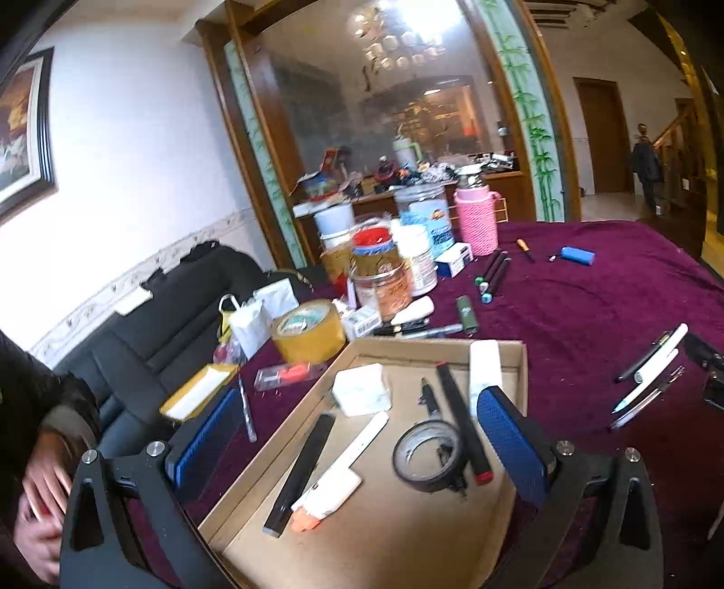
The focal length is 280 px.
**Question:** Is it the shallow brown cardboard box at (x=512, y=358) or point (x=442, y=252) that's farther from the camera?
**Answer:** point (x=442, y=252)

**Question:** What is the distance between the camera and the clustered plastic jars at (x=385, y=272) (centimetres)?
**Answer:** about 39 centimetres

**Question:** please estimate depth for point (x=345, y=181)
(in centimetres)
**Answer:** about 146 centimetres

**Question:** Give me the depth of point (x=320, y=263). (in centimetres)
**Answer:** about 150 centimetres

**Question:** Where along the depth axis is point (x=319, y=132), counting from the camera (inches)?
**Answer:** about 53 inches

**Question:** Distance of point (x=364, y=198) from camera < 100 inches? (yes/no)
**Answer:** yes

